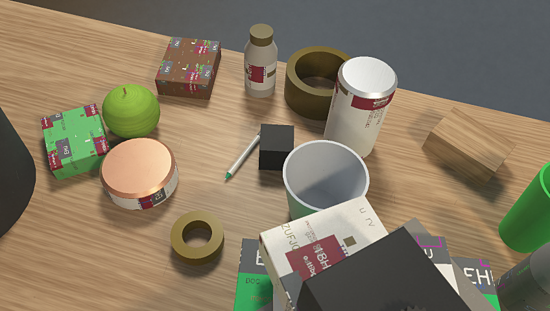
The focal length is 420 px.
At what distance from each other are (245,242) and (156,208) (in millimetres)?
161

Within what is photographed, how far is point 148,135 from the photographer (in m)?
0.55

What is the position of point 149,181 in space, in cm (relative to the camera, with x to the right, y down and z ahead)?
(-14.0, 2.9, 46.6)

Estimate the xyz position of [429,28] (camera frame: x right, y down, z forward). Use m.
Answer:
(0.802, -0.658, 2.173)

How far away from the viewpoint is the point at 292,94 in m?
0.56

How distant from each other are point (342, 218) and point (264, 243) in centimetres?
6.4

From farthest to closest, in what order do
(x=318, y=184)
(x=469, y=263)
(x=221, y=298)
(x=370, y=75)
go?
(x=318, y=184)
(x=370, y=75)
(x=221, y=298)
(x=469, y=263)

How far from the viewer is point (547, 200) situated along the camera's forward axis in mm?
400

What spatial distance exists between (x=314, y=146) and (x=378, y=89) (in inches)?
3.57

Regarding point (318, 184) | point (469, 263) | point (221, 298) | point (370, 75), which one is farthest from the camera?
point (318, 184)

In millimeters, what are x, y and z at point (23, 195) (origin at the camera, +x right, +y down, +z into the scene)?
(-282, 45, 469)

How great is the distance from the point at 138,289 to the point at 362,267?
0.27m

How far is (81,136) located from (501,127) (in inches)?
22.01

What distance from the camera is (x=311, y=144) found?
0.46 m

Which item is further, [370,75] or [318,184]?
[318,184]

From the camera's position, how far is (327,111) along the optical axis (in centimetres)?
56.3

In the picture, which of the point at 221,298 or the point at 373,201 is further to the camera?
the point at 373,201

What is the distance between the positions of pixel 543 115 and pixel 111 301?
1.98 metres

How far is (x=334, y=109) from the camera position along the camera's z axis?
490mm

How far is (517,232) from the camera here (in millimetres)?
455

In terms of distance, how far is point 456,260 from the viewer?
1.217 ft

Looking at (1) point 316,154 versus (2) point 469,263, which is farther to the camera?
(1) point 316,154

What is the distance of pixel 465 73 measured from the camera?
1981 millimetres
